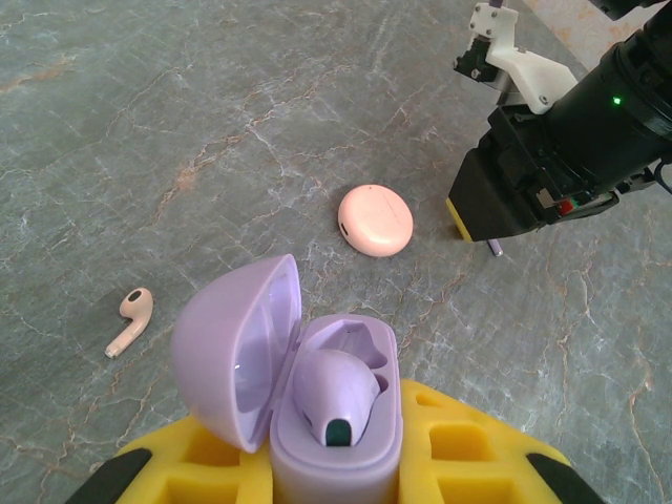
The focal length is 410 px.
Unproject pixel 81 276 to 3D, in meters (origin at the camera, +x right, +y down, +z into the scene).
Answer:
(-0.119, 0.011, 0.196)

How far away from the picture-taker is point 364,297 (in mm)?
250

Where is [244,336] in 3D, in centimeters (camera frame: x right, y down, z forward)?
(-1.3, 1.2, 6.0)

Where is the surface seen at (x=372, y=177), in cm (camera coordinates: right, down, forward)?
(3.0, -5.4, 29.9)

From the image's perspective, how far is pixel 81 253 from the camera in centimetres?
20.0

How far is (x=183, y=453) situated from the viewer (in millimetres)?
62

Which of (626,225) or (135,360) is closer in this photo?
(135,360)

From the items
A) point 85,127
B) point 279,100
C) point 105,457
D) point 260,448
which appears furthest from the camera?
point 279,100

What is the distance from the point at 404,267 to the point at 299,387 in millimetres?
217

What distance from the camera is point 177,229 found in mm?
225

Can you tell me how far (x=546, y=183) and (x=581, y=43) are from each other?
519 mm

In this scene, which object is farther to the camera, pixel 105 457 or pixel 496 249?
pixel 496 249

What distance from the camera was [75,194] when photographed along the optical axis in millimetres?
212

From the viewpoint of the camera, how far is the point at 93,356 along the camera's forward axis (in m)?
0.183

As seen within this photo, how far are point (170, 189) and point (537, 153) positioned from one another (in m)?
0.202

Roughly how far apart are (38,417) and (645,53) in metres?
0.302

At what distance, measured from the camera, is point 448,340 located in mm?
259

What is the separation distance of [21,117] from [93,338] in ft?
0.431

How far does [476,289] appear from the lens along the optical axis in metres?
0.288

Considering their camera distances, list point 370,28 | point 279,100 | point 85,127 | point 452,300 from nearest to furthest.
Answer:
1. point 85,127
2. point 452,300
3. point 279,100
4. point 370,28

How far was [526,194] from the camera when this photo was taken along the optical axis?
0.769 ft

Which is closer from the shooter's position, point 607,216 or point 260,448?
point 260,448

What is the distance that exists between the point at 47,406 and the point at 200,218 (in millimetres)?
113
